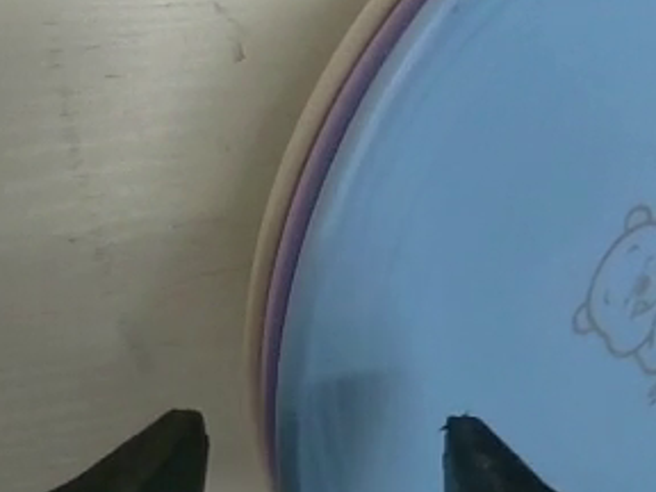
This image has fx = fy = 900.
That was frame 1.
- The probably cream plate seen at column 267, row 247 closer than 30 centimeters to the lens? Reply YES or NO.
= YES
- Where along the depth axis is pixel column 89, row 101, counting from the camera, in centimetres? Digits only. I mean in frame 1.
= 15.8
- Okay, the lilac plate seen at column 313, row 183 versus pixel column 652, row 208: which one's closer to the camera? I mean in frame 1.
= lilac plate seen at column 313, row 183
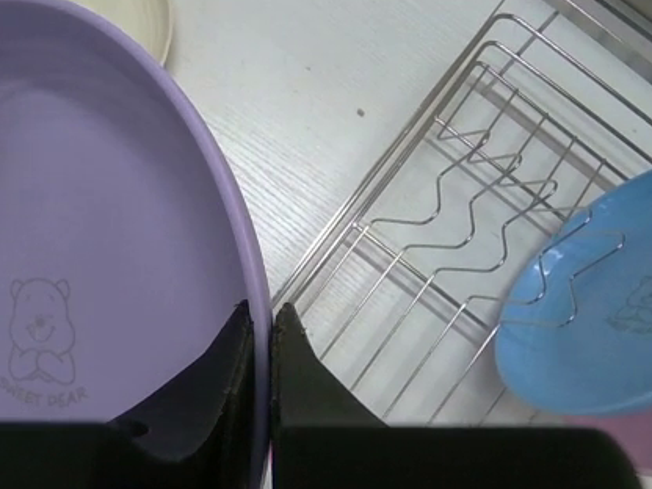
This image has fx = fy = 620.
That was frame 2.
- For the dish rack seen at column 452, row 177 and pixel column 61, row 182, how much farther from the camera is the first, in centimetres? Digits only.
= 31.1
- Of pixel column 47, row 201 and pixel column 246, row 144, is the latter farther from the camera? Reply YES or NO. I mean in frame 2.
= YES
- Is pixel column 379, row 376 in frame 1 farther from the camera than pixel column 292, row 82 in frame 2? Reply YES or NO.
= NO
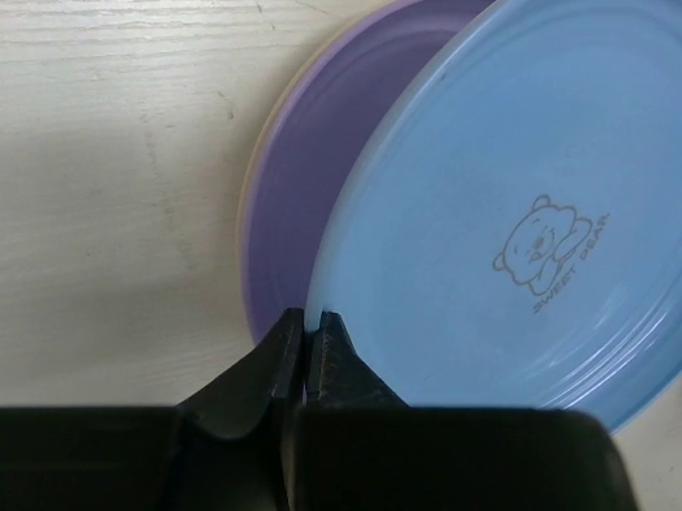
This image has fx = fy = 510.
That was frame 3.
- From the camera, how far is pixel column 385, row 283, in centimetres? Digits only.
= 15.5
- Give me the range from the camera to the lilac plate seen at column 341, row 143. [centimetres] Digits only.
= 19.8
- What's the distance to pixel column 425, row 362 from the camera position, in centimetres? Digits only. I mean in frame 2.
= 46.6
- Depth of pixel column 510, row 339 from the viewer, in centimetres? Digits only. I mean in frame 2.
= 43.6
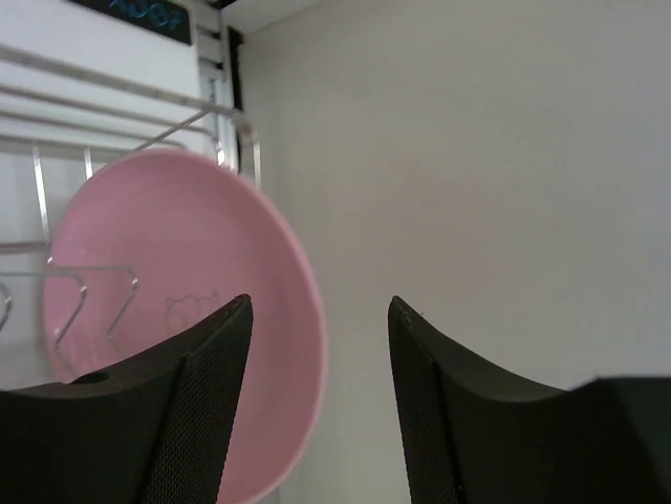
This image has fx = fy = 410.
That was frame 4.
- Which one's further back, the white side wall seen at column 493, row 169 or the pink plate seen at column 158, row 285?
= white side wall
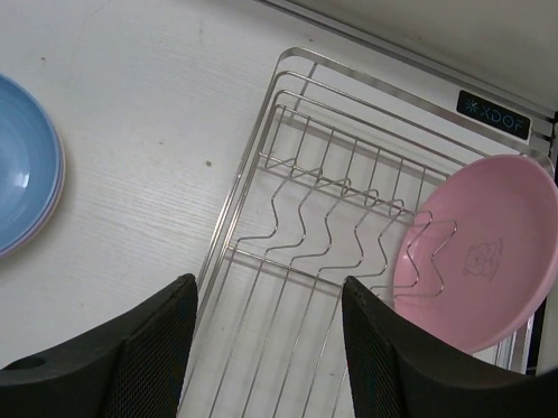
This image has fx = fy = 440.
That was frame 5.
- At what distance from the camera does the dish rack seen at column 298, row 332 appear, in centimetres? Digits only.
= 46.4
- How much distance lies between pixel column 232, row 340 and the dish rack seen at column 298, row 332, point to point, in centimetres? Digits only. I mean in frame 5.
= 7.1
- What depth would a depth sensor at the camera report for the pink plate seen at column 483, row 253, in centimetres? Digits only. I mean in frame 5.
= 40.6
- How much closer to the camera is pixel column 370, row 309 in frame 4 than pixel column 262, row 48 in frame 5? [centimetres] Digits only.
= 11.2
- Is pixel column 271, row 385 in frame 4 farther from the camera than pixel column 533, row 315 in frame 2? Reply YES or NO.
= NO
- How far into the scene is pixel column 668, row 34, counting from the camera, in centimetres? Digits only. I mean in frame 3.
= 15.5
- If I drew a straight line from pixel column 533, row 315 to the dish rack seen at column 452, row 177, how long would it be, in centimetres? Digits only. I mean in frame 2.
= 12.6
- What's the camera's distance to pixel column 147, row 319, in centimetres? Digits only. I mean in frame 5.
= 10.1
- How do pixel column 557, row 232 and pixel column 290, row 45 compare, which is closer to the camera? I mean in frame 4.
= pixel column 557, row 232
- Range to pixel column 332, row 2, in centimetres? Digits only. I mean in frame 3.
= 19.9
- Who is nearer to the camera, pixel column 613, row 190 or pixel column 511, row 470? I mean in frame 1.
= pixel column 511, row 470
